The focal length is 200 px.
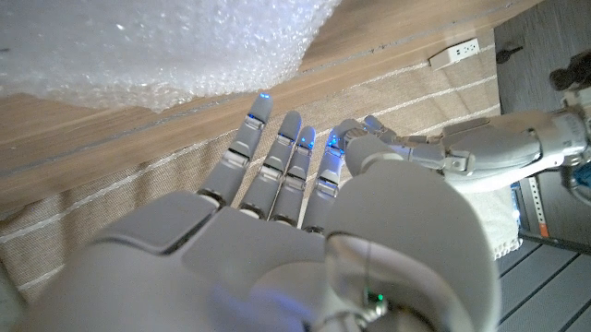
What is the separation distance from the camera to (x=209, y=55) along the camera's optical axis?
186 millimetres

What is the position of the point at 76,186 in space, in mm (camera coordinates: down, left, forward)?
(30, 533, 490)

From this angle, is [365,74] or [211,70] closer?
[211,70]

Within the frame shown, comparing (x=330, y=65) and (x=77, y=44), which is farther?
(x=330, y=65)

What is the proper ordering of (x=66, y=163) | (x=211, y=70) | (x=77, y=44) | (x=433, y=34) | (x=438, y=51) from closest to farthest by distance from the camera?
(x=77, y=44)
(x=211, y=70)
(x=66, y=163)
(x=433, y=34)
(x=438, y=51)

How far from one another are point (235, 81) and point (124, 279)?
24.4cm

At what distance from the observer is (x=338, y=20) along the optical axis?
21.3cm

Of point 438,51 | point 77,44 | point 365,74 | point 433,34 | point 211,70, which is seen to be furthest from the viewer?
point 438,51

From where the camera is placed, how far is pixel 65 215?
1.648 ft

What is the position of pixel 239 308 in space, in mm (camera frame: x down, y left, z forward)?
(31, 15, 51)

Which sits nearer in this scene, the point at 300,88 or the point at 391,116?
the point at 300,88

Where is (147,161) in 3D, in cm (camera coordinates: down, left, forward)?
(-2.8, 39.7, 53.7)

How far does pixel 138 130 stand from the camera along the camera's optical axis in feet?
0.980

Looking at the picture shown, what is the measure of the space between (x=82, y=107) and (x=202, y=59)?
120 mm

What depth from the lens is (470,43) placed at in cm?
65.3

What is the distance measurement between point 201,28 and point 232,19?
23 millimetres

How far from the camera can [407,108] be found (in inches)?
28.56

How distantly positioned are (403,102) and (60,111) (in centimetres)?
80.9

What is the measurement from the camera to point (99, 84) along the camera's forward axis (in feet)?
0.551

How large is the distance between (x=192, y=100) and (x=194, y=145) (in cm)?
31.3

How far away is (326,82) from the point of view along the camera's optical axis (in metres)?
0.441

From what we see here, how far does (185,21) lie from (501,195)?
1.165 metres

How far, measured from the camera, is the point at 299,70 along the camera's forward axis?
0.312 meters
